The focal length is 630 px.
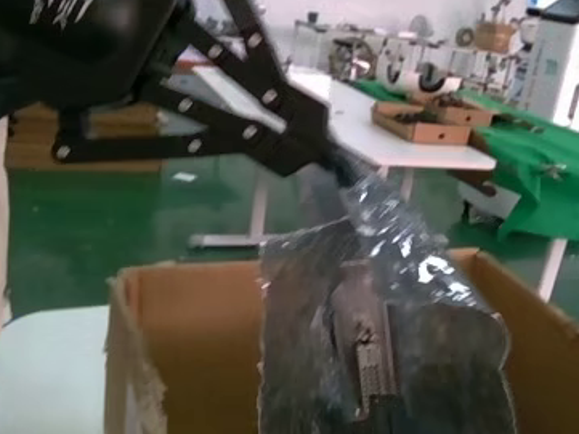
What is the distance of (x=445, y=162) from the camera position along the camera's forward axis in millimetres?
1561

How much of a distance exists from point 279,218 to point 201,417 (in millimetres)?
2534

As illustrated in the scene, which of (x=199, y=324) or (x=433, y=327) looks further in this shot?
(x=199, y=324)

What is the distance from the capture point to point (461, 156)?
160.3 cm

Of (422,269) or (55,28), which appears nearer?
(422,269)

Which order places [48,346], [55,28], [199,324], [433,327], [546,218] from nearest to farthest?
[433,327], [55,28], [199,324], [48,346], [546,218]

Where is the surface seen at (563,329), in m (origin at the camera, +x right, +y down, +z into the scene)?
(0.204, 0.084, 0.455)

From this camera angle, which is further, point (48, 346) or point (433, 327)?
point (48, 346)

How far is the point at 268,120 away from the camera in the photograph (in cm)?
24.2

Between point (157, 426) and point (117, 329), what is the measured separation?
0.122 m

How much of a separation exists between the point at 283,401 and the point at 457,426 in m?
0.048

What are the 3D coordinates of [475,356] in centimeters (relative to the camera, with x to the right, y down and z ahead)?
(4.8, 3.6, 16.0)

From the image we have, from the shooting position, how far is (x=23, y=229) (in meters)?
2.631

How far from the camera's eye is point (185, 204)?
122.98 inches

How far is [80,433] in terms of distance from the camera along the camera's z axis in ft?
1.819

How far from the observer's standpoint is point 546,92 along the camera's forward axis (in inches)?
123.25

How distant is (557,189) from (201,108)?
145.3 centimetres

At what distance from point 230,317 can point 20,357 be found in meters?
0.266

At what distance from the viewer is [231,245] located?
2.624 metres

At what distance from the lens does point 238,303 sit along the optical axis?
19.59 inches

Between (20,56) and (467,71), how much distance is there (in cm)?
611.8

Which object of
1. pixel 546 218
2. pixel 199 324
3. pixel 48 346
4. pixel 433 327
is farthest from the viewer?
pixel 546 218

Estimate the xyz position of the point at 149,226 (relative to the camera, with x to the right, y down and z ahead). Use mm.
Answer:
(-599, 38, 2810)
